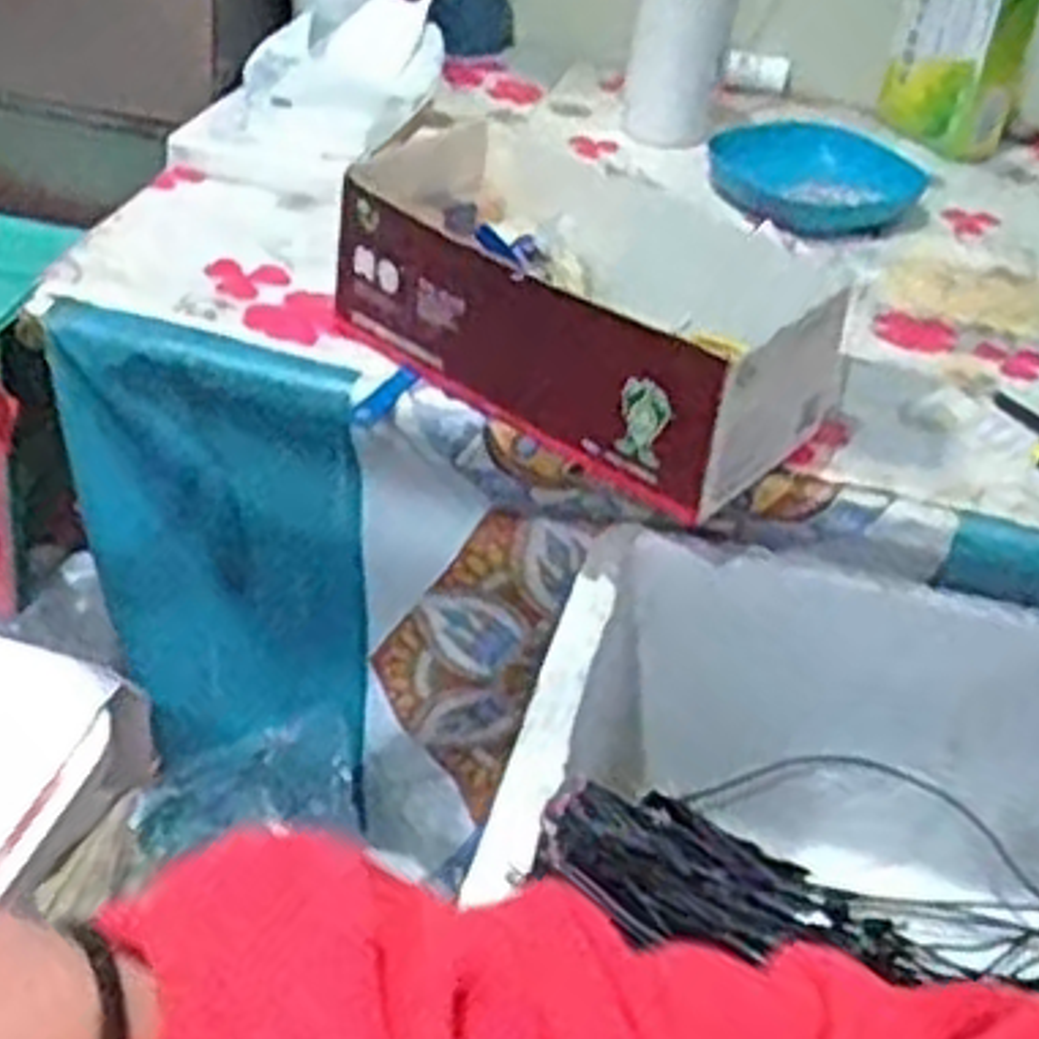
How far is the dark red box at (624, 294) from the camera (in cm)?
82.7
